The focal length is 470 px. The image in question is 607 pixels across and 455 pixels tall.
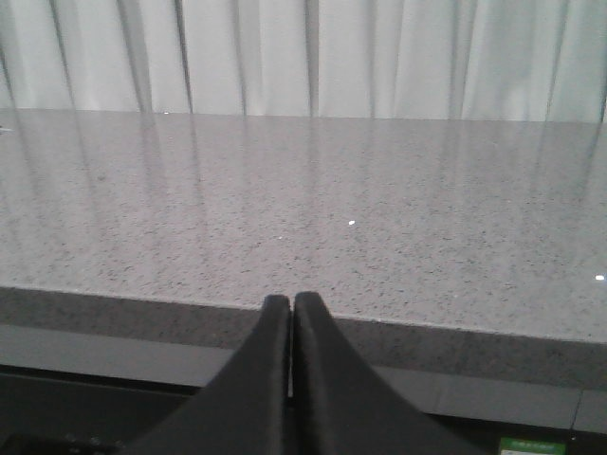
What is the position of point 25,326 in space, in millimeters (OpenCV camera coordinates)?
(-216, 97, 384)

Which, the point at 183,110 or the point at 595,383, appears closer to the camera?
the point at 595,383

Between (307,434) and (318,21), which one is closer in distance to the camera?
(307,434)

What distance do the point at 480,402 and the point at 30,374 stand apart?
37.1 cm

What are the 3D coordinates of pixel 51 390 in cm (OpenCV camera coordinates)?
(-20.9, 16.1, 41.5)

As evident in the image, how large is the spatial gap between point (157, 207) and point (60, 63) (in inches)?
25.74

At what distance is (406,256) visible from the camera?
0.39 meters

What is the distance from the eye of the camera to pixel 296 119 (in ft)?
2.92

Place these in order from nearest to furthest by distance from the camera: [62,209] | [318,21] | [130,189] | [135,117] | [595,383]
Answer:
[595,383], [62,209], [130,189], [318,21], [135,117]

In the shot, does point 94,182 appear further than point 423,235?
Yes

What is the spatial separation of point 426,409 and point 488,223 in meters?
0.19

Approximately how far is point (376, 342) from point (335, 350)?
251 mm

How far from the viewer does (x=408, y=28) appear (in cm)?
82.4

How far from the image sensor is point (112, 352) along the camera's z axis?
0.38 m

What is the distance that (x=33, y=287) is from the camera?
36.5 centimetres

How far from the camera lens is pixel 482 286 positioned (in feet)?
1.15

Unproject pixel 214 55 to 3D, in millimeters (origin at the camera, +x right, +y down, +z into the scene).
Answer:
(-146, -292, 905)

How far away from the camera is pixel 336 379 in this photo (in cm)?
7.8

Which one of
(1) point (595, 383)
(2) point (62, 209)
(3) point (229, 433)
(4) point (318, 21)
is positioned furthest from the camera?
(4) point (318, 21)

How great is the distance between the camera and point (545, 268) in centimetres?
37.1

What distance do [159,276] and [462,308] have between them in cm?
22.8

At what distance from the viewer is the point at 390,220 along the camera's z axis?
0.46 m

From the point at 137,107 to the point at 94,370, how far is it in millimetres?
698
